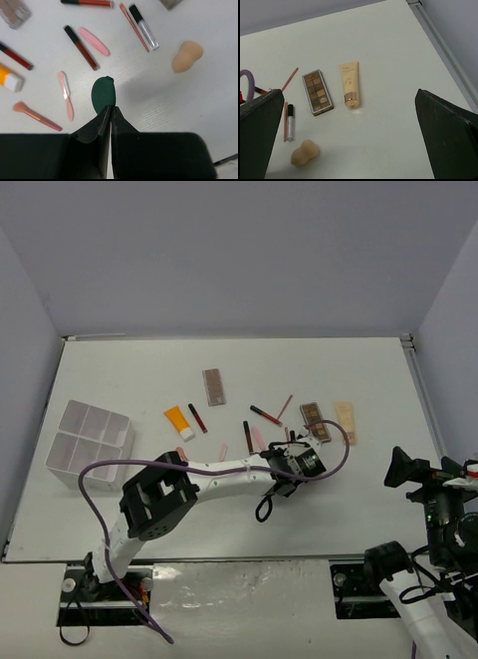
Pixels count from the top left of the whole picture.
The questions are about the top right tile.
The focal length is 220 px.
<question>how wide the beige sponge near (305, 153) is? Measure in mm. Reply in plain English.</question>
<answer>About 33mm across.</answer>
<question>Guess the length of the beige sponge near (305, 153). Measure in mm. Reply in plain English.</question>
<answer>Around 55mm long.</answer>
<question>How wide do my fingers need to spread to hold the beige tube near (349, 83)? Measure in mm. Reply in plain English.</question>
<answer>roughly 37mm</answer>
